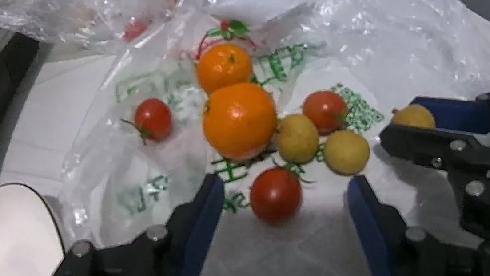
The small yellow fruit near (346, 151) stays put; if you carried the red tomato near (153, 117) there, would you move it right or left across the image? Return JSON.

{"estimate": "right"}

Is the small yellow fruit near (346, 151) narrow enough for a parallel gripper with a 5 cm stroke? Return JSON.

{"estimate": true}

